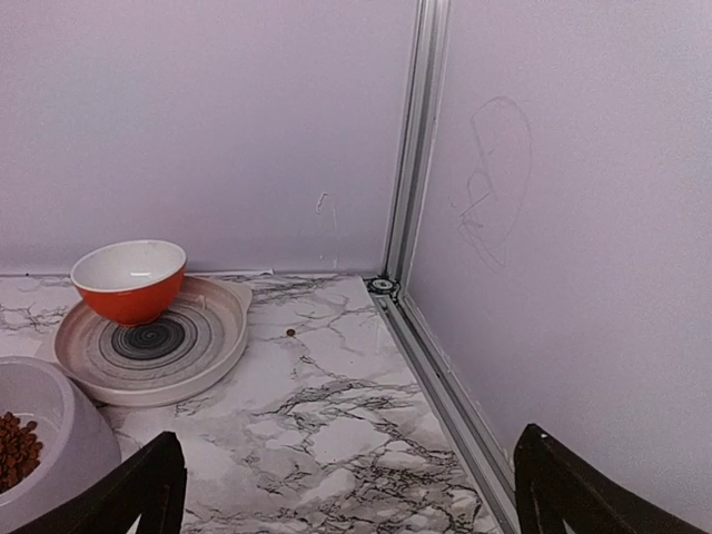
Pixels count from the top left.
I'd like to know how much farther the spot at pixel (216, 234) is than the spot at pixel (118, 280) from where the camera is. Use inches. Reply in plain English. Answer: The distance from the camera to the spot at pixel (216, 234) exceeds that to the spot at pixel (118, 280) by 5.1 in.
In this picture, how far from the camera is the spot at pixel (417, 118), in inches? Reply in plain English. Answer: The distance between the lens and the spot at pixel (417, 118) is 17.7 in.
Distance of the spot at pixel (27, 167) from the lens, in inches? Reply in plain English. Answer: Judging by eye, the spot at pixel (27, 167) is 14.6 in from the camera.
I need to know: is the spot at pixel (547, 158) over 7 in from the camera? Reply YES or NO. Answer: YES
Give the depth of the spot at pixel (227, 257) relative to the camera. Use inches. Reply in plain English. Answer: The photo places the spot at pixel (227, 257) at a depth of 19.5 in.
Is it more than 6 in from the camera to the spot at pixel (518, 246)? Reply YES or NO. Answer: YES
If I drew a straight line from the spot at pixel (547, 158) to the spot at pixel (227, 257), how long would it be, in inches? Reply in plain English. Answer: In the real scene, the spot at pixel (547, 158) and the spot at pixel (227, 257) are separated by 15.7 in, point to point.
